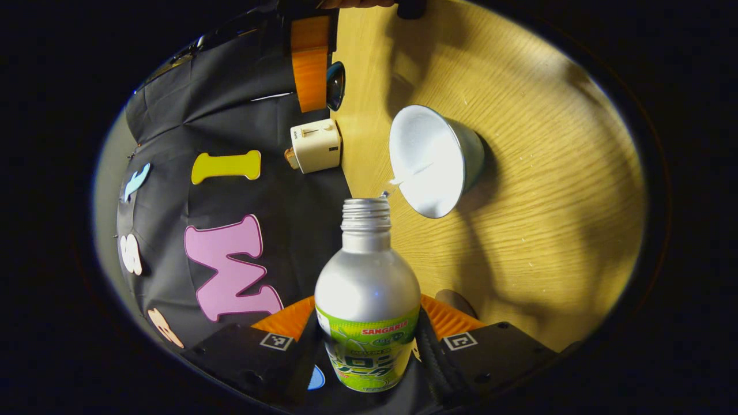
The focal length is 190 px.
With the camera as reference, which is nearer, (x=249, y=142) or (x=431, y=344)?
(x=431, y=344)

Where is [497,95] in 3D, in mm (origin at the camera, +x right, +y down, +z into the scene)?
(92, -94, 79)

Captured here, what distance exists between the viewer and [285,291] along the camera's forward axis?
0.440 m

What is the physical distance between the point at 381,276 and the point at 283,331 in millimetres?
62

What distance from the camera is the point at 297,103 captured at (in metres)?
0.548

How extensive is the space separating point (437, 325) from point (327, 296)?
62 millimetres

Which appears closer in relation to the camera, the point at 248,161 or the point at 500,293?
the point at 500,293

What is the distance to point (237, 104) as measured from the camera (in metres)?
0.436

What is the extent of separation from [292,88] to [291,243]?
65.1 cm

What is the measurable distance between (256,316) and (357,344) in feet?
1.685

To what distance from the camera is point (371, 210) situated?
88mm

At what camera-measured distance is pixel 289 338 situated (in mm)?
60

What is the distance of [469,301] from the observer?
182 millimetres

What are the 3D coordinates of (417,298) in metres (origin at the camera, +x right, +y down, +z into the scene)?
(0.027, 0.053, 0.088)

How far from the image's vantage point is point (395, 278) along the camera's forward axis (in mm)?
83

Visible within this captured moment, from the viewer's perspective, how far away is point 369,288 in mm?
77

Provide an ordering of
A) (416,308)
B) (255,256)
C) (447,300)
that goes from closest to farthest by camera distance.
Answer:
1. (416,308)
2. (447,300)
3. (255,256)

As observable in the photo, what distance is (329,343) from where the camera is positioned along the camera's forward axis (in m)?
0.082

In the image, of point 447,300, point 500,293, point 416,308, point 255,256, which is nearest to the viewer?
point 416,308

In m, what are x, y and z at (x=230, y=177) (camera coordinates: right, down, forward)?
(-0.469, -0.134, 0.495)

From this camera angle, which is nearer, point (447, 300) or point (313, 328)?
point (313, 328)

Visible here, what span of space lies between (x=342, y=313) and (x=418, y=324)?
48 millimetres

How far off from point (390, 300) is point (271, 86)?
80.5cm
